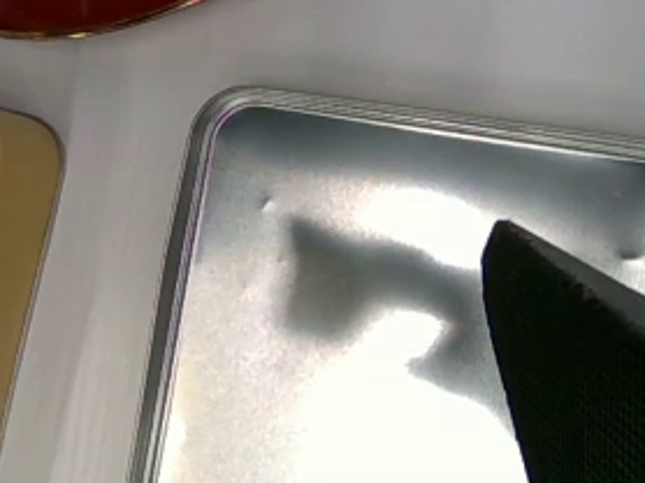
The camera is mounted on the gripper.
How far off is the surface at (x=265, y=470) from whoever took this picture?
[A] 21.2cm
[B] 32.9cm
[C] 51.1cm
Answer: [B] 32.9cm
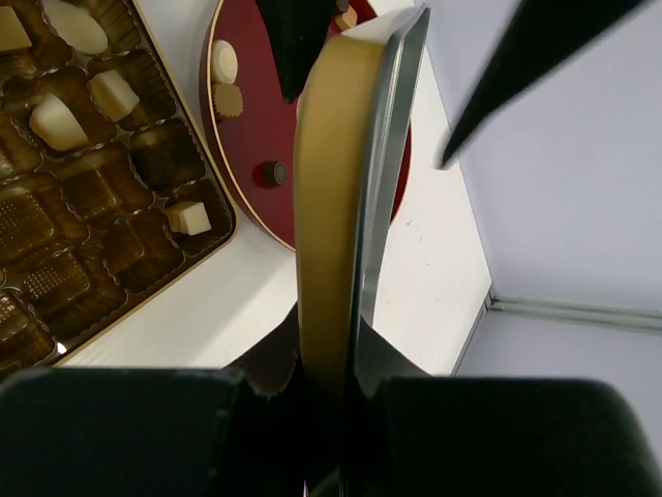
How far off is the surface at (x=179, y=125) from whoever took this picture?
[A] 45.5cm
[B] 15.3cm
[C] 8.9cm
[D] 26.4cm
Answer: [D] 26.4cm
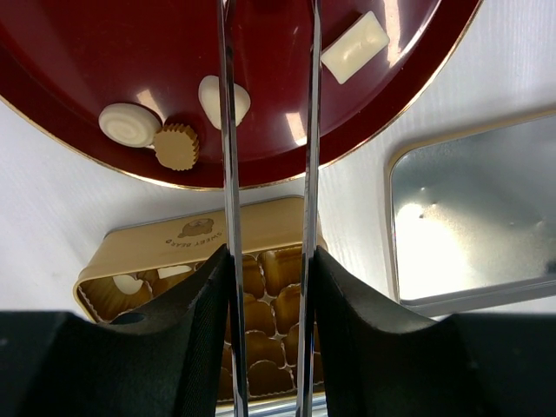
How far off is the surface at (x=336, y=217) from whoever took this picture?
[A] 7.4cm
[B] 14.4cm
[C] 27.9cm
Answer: [C] 27.9cm
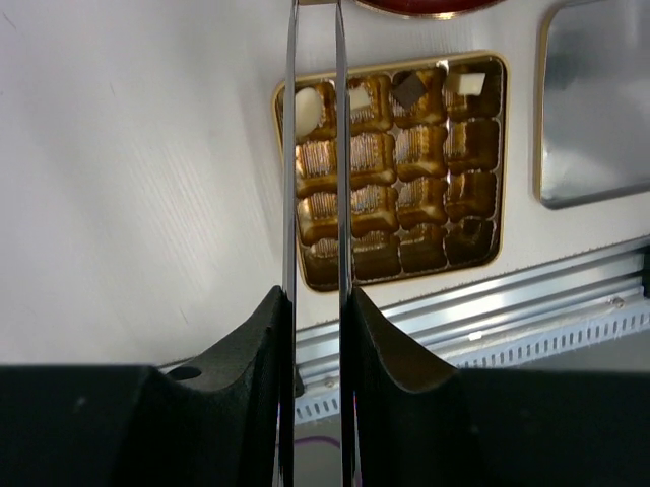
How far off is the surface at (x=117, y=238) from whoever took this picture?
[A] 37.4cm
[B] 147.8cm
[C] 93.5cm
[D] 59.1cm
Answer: [A] 37.4cm
